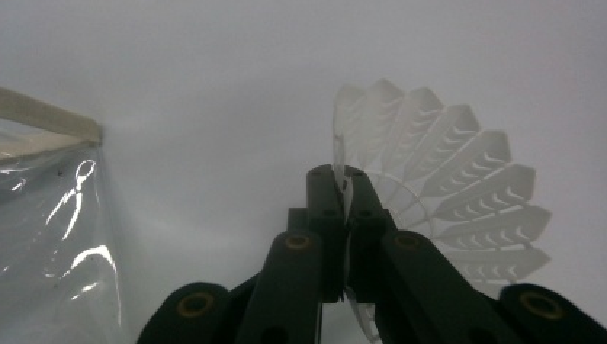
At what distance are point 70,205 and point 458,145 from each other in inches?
6.85

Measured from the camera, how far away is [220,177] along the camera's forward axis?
0.155 m

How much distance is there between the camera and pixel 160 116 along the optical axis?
0.516 ft

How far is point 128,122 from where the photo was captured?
0.154 meters

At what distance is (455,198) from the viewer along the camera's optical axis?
5.93 inches

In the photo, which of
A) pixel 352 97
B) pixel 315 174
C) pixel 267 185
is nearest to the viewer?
pixel 315 174

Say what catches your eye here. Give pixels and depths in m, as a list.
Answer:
- feather skirt (439, 179): 0.153 m

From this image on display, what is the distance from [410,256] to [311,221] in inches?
1.01

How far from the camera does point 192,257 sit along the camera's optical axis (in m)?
0.143

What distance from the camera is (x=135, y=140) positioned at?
0.500 ft

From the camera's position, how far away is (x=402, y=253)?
0.067m

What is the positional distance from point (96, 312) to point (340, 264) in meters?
0.112

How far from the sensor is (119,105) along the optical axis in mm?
155

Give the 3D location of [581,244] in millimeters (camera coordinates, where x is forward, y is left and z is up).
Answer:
(184, -164, -43)

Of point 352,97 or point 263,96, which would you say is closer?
point 352,97

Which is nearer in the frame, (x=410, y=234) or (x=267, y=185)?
(x=410, y=234)

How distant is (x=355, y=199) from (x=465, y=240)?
9.3cm

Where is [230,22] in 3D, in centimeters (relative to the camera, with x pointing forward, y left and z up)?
(17.8, 4.2, 8.5)
